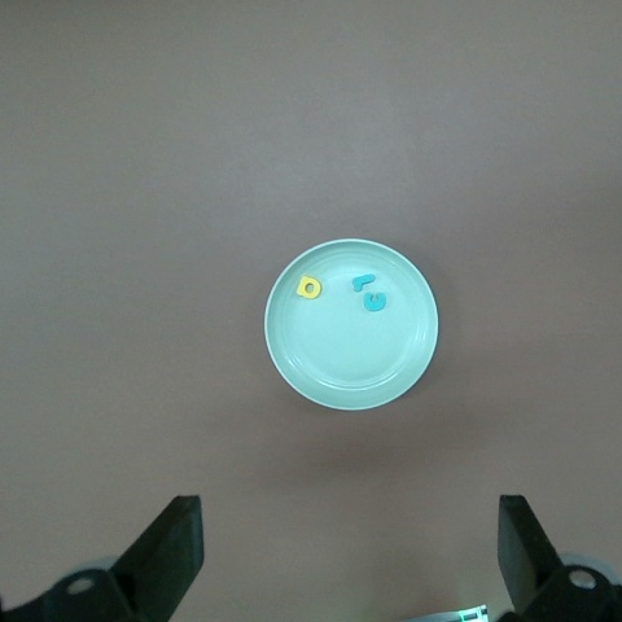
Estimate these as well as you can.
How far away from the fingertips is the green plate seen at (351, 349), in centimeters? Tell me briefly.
The fingertips are 43.6 centimetres from the green plate.
